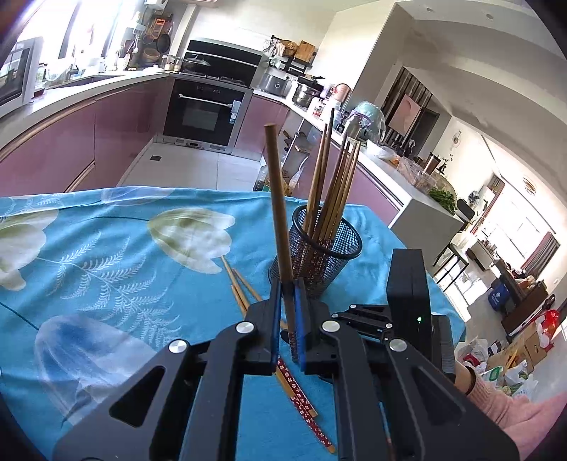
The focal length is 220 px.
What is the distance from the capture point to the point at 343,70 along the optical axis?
162.5 centimetres

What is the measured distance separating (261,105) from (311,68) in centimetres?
98.2

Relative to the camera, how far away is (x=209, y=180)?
1796 mm

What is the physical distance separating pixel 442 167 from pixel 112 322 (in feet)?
16.79

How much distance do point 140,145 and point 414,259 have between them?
211.6cm

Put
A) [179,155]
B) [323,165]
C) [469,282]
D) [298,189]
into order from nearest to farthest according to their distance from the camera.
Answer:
[323,165]
[298,189]
[179,155]
[469,282]

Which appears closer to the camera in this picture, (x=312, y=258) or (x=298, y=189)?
(x=312, y=258)

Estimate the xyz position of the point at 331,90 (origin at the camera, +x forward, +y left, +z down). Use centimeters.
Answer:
(162.2, -40.5, -122.8)

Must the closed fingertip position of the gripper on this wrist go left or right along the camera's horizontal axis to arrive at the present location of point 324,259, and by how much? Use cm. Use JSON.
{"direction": "right", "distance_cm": 4.1}

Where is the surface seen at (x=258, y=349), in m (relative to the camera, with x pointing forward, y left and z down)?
(0.071, 0.010, 0.044)

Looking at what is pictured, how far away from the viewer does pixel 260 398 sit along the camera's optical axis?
6.29 inches

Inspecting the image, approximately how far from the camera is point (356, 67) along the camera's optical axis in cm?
144.4

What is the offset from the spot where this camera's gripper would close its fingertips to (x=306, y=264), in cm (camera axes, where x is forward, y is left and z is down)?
(10.5, -2.3, 0.4)

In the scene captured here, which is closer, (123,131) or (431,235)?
(431,235)

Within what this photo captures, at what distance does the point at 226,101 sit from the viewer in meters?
1.91

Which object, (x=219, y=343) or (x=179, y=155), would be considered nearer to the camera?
(x=219, y=343)

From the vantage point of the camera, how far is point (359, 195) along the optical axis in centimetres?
92.9

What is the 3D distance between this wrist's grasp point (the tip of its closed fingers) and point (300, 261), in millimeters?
108

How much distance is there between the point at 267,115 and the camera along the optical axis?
2133 millimetres

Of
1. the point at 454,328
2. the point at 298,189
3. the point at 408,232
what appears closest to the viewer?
the point at 454,328

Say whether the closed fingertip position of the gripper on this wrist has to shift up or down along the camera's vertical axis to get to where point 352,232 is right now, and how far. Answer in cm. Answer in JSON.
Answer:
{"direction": "up", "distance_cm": 3.1}

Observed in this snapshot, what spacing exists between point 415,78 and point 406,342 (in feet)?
14.32

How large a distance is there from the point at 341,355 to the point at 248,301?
0.20 meters

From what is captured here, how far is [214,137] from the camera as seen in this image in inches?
85.18

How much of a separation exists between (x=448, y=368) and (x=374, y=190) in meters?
0.82

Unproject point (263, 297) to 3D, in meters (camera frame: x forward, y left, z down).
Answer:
(0.258, 0.027, 0.084)

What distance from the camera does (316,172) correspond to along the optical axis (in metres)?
0.26
